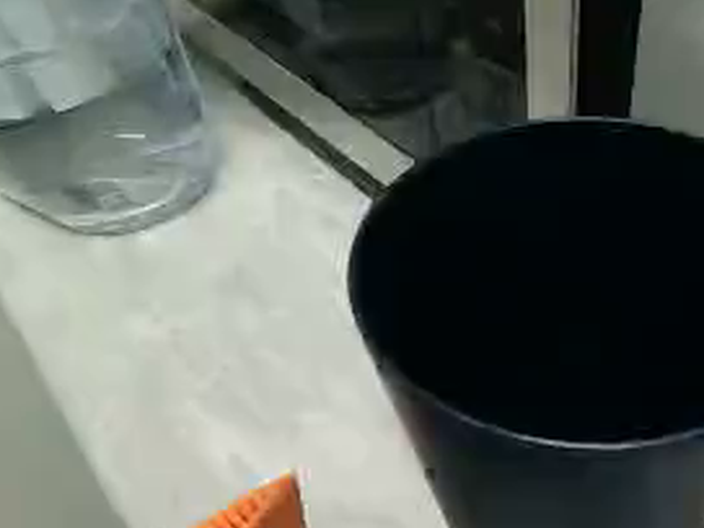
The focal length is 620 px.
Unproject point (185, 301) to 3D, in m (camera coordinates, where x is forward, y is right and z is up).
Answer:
(0.391, -0.089, -0.024)

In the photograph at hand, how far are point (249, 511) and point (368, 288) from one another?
0.248ft

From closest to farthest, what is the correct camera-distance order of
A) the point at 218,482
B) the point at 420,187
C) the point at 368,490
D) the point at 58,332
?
the point at 420,187 < the point at 368,490 < the point at 218,482 < the point at 58,332

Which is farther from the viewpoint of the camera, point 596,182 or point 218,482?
point 218,482

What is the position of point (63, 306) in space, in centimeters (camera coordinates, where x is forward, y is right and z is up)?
(41.2, -15.6, -2.8)

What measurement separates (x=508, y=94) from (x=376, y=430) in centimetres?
16.0

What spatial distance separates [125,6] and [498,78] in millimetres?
238

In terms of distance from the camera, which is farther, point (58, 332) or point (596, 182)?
point (58, 332)

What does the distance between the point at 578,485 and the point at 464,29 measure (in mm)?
195

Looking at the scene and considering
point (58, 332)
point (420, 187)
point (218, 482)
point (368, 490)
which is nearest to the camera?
point (420, 187)

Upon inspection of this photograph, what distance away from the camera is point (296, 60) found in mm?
442

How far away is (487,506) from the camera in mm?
109

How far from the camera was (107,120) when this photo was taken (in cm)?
41.3

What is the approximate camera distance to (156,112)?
1.390ft

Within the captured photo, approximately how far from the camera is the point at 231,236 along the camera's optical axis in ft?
1.394

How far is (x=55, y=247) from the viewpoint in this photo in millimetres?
454

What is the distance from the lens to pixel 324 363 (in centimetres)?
33.1

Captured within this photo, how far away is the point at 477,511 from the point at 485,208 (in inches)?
2.81

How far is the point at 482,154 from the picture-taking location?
14.2 centimetres

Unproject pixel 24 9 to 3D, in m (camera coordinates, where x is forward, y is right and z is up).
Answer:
(0.370, -0.148, 0.118)

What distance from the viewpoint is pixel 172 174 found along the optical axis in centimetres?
44.1

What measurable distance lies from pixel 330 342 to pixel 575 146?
220 mm
